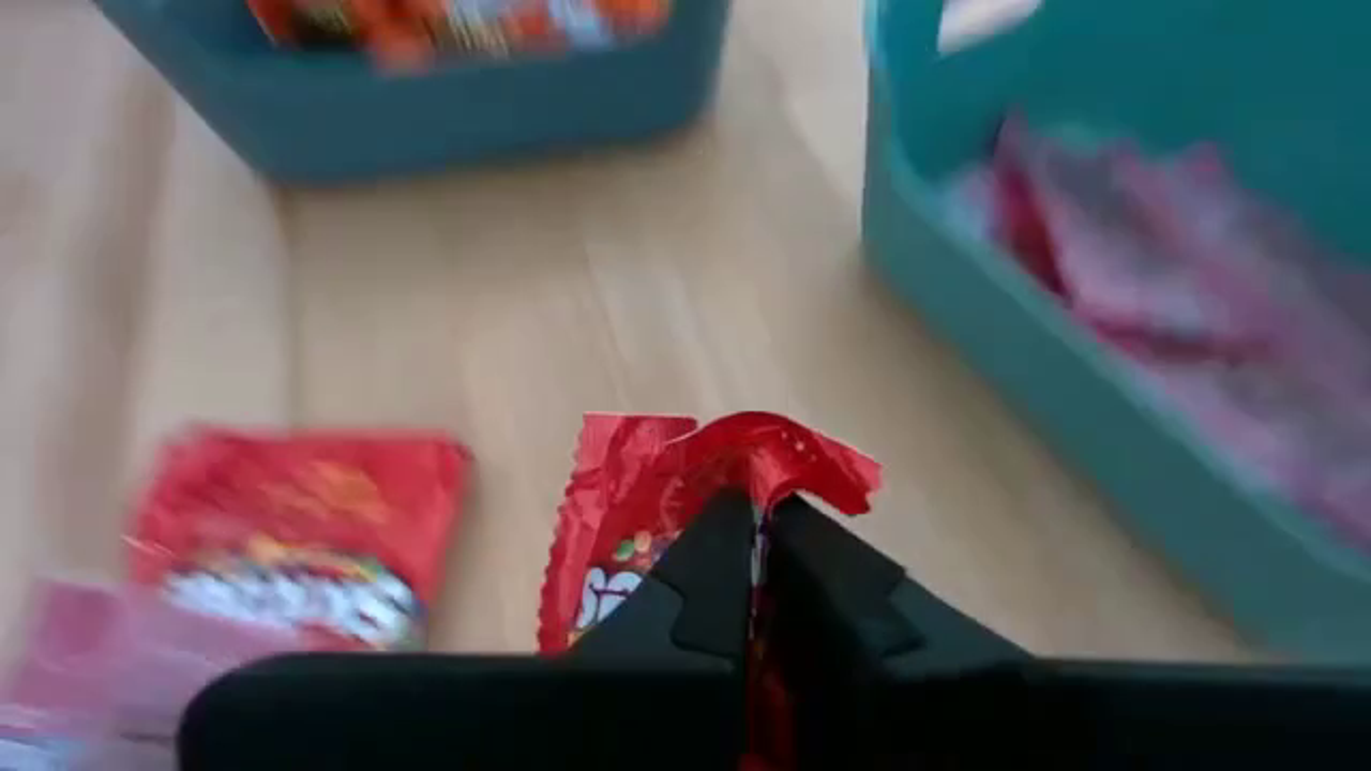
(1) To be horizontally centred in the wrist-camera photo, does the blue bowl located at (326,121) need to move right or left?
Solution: Right.
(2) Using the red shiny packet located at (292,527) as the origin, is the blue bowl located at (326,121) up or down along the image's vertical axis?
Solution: Up.
